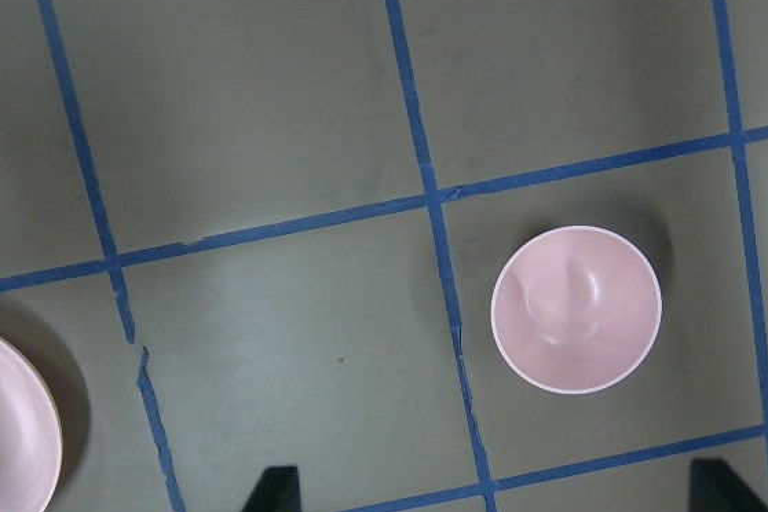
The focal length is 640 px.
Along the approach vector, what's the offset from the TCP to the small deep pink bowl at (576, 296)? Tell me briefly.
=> 0.33 m.
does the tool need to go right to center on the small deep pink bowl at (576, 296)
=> yes
